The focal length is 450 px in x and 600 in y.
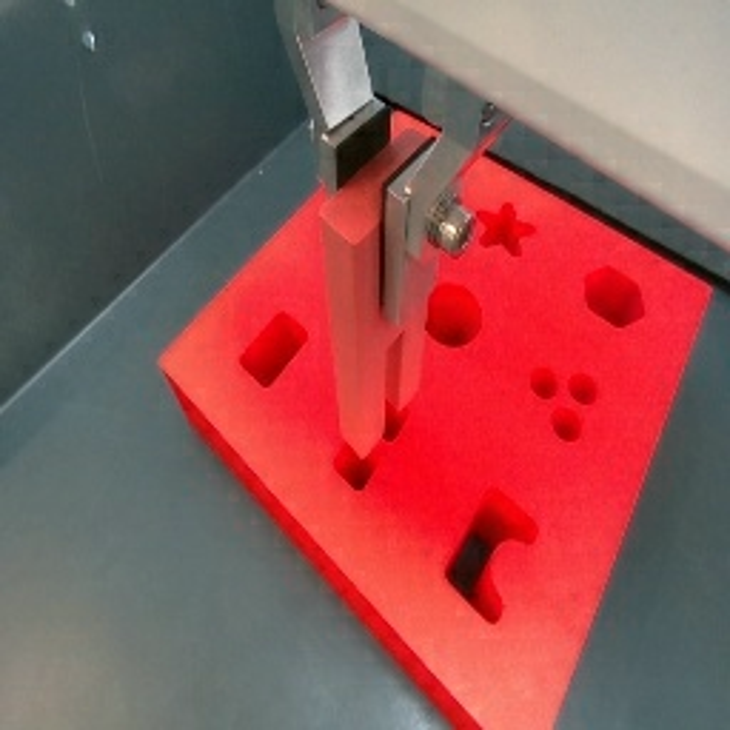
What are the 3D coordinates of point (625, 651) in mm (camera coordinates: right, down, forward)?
(135, 108, 221)

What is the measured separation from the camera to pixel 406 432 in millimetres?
223

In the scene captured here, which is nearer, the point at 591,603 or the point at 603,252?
the point at 591,603

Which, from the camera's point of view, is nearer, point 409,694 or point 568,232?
point 409,694

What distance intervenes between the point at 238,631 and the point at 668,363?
251mm

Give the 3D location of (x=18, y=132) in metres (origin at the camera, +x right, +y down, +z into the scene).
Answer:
(-0.206, -0.106, 0.268)

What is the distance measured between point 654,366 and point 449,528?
13.3 centimetres

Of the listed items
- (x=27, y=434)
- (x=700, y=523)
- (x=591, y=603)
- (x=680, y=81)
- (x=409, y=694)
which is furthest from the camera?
(x=27, y=434)

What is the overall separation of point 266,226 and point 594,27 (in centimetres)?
32.7

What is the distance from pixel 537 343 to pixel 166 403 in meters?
0.233

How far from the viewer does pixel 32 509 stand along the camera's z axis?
265 millimetres

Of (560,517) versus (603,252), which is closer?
(560,517)

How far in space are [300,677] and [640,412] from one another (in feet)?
0.650

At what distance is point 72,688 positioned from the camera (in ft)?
0.729

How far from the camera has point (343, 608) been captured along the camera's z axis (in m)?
0.235

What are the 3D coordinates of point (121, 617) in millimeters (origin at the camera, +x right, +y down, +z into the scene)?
(-126, 102, 237)

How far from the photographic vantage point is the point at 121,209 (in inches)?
12.76

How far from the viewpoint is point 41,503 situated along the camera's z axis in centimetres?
26.7

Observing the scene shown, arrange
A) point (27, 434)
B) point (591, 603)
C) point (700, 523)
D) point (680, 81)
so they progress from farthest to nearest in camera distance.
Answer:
1. point (27, 434)
2. point (700, 523)
3. point (591, 603)
4. point (680, 81)

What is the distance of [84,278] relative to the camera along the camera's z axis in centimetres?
31.7

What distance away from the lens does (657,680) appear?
0.215 m

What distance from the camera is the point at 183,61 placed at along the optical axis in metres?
0.328

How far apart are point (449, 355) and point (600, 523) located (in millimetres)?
93
